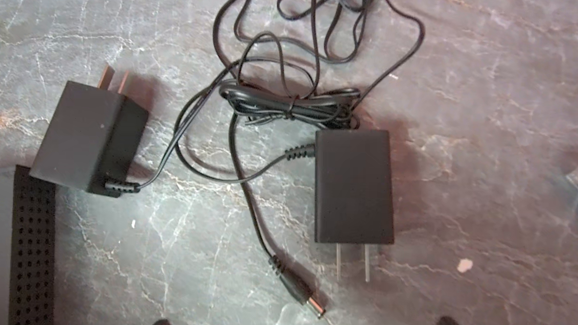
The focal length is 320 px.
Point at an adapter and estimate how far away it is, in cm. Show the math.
Location: (353, 206)
Edge pixels: (315, 205), (392, 205)
Size in the image = 392 - 315 = 77 px
Real size ~ 3.4 cm
Depth = focal length * real size / size in the image = 320 * 3.4 / 77 = 14.1 cm
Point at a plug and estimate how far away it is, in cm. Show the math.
Location: (91, 140)
Edge pixels: (75, 188), (113, 70)
Size in the image = sqrt((113 - 75)**2 + (188 - 70)**2) = 124 px
Real size ~ 6.6 cm
Depth = focal length * real size / size in the image = 320 * 6.6 / 124 = 17.0 cm
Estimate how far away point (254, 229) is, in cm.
17.0
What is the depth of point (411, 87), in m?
0.18
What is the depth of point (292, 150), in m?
0.16
